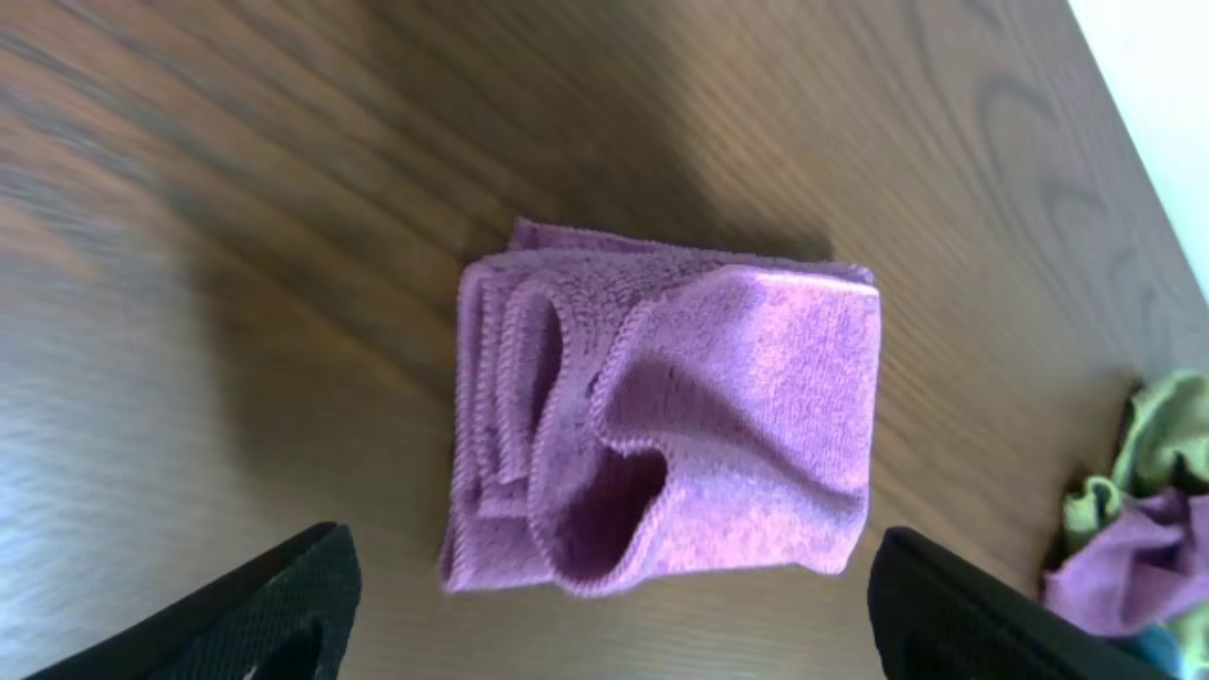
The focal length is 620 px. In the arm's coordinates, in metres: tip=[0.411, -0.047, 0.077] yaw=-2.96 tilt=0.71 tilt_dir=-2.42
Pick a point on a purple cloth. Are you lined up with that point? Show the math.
Purple cloth: pixel (669, 365)
Going straight down, the gripper lands at: (406, 431)
Gap right in the picture ≈ 0.061 m
Gap up in the picture ≈ 0.018 m
Picture right, in the arm's axes = (cos(yaw), sin(yaw)) = (cos(-2.96), sin(-2.96)) = (-0.984, -0.181)
Picture up, in the arm's axes = (-sin(yaw), cos(yaw)) = (0.181, -0.984)
Move = gap right × picture right + gap up × picture up = 0.061 × (-0.984, -0.181) + 0.018 × (0.181, -0.984) = (-0.057, -0.029) m
Target = tip + move = (0.411, -0.047) + (-0.057, -0.029) = (0.354, -0.076) m
Length of the move = √((-0.057)² + (-0.029)²) = 0.064 m
Lined up (within 0.02 m)? 0.064 ≥ 0.02, so no
